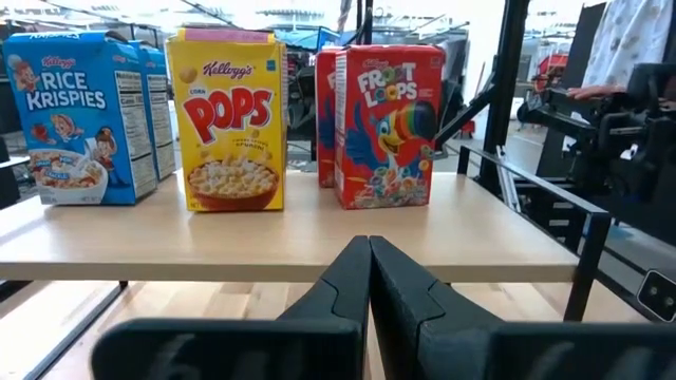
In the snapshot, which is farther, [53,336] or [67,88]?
[53,336]

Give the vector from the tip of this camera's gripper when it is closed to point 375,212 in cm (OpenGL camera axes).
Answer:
(1.8, 0.4, -16.2)

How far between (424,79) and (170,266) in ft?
0.697

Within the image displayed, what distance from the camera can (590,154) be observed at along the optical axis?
2.467 ft

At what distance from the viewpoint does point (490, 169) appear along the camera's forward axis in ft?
2.501

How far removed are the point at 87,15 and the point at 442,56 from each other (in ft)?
19.961

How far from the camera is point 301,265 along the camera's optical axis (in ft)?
0.648

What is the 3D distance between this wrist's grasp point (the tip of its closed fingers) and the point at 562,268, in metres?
0.148

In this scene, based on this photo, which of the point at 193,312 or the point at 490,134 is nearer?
the point at 193,312

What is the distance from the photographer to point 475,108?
0.713m

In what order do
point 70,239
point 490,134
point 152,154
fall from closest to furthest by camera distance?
point 70,239
point 152,154
point 490,134

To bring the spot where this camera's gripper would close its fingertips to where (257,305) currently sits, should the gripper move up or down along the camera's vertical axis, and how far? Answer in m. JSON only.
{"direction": "down", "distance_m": 0.108}

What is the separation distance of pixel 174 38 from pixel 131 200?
130 millimetres

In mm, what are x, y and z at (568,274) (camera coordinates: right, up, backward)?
(133, -48, -196)

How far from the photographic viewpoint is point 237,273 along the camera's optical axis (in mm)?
200

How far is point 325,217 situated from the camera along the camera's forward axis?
258 millimetres

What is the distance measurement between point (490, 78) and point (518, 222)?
0.547 m

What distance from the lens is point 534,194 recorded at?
0.784 m

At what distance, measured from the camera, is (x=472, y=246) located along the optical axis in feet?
0.702

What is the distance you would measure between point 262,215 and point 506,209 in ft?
0.642

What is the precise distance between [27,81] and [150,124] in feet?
0.282

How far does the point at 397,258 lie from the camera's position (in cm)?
8.6

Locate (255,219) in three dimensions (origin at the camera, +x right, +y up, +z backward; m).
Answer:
(-0.063, -0.019, -0.254)

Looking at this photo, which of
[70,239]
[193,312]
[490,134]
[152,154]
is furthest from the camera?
[490,134]

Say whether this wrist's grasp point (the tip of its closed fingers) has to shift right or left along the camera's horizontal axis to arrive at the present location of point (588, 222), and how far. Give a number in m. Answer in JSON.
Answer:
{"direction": "right", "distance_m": 0.129}

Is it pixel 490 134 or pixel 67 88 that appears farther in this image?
pixel 490 134

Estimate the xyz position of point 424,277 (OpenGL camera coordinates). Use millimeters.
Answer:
(18, -18, -75)
